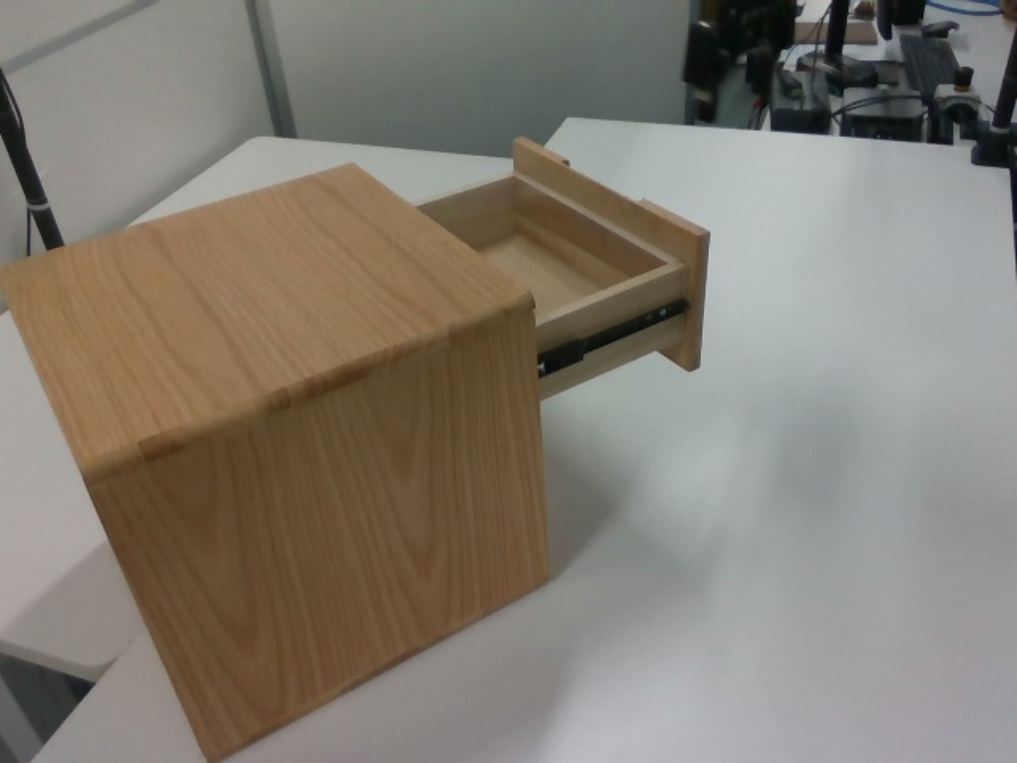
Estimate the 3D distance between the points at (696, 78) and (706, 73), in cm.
1.2
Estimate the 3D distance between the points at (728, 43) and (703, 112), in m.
0.070
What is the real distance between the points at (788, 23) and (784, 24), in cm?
0.5
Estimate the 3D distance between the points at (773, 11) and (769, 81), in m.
0.079
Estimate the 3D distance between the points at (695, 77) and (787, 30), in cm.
13.3
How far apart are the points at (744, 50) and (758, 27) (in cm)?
2.5
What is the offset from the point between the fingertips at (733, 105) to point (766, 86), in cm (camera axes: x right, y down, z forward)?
3.8, -2.3, 1.0
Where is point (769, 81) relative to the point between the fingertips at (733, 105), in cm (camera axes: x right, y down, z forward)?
4.0, -2.7, 0.5
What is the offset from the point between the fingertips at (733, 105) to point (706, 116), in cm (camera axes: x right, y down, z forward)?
-3.6, 2.2, -3.6
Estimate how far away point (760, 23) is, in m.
0.977
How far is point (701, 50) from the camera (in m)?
0.954
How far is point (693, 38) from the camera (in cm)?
95.2
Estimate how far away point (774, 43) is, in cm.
100.6
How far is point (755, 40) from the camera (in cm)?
99.0
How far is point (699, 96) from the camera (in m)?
0.996
